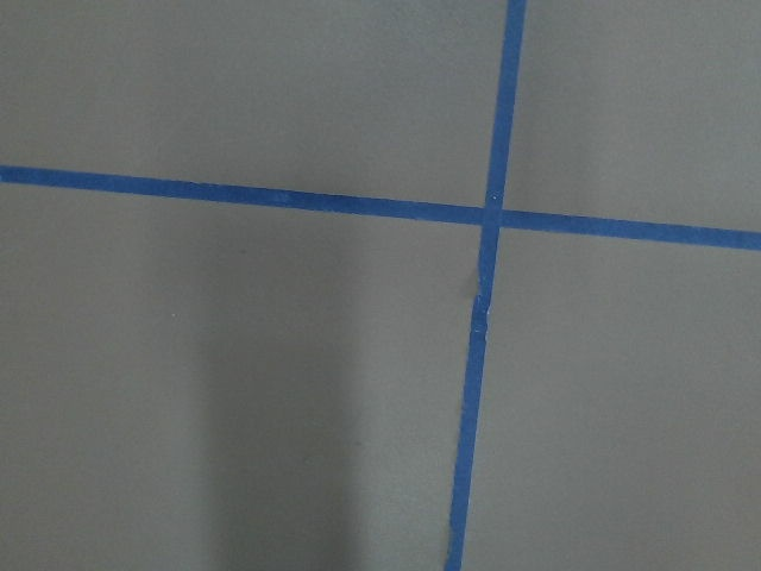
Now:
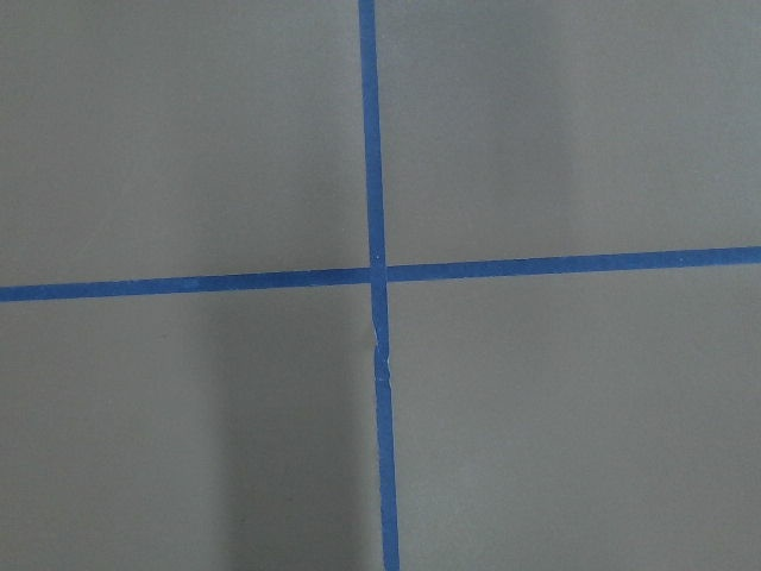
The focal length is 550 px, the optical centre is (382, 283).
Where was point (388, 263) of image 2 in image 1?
[505, 206]
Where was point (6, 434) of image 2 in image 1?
[53, 335]
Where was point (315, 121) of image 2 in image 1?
[447, 32]
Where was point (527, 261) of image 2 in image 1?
[657, 225]
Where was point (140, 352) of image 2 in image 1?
[215, 265]
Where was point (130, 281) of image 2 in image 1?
[212, 184]
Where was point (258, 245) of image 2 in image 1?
[362, 165]
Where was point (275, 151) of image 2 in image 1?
[396, 60]
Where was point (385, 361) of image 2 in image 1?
[485, 311]
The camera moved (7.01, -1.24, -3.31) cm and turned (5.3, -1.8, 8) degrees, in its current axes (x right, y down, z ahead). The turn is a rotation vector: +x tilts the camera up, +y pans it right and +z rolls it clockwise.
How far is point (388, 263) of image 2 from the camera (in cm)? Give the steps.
Match in image 1: (505, 206)
Lens distortion: small
Corrected for the turn = (505, 206) rotated by (-5.3, 1.8, -8) degrees = (514, 239)
Disparity in x = 514 - 388 = 126 px
Pixels from centre = 514 - 382 = 132 px
Depth = (focal length * move right - pixels from centre * move ahead) / disparity = (550 * 7.01 - 132 * (-3.31)) / 126 = (3855.5 - (-436.92)) / 126 = 4292.42 / 126 = 34.1 cm
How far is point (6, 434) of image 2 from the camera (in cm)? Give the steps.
Match in image 1: (53, 335)
Lens distortion: small
Corrected for the turn = (53, 335) rotated by (-5.3, 1.8, -8) degrees = (85, 430)
Disparity in x = 85 - 6 = 79 px
Pixels from centre = 85 - 382 = -297 px
Depth = (focal length * move right - pixels from centre * move ahead) / disparity = (550 * 7.01 - (-297) * (-3.31)) / 79 = (3855.5 - 983.07) / 79 = 2872.43 / 79 = 36.4 cm
